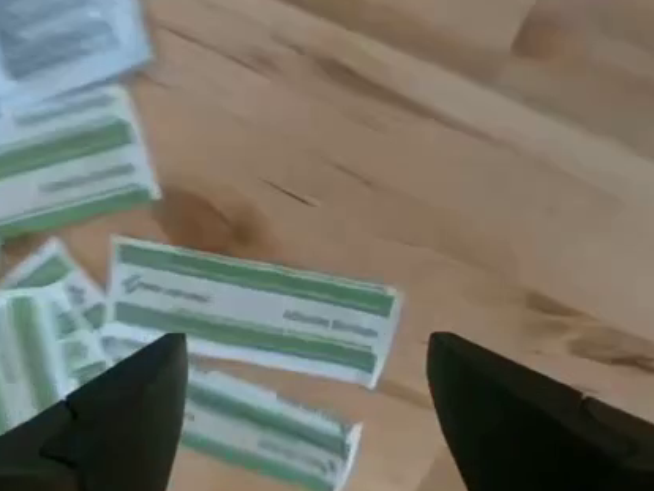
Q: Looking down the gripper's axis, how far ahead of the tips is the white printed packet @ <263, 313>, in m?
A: About 0.049 m along the axis.
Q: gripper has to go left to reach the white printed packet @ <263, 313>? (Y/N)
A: Y
